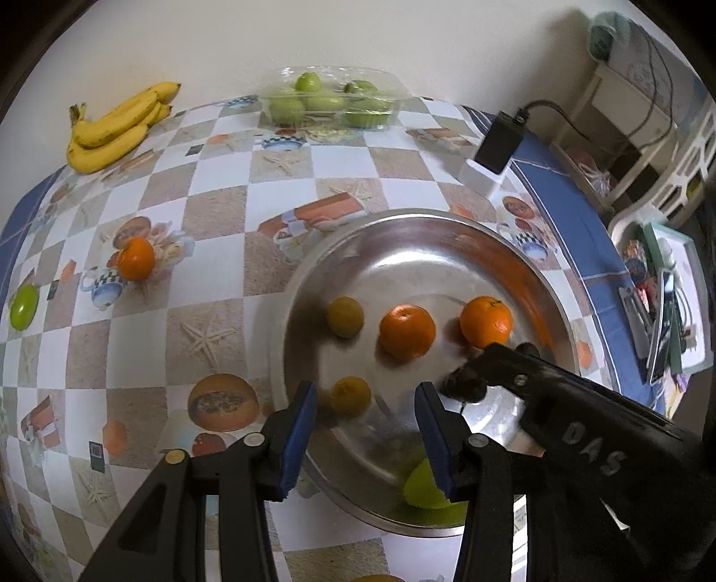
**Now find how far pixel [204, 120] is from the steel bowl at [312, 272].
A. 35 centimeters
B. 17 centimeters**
A

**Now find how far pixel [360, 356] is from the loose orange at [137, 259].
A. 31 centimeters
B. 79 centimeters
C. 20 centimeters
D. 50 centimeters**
C

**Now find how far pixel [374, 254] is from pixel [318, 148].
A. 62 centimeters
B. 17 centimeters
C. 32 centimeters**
B

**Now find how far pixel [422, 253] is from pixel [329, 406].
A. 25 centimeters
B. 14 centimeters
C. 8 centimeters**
B

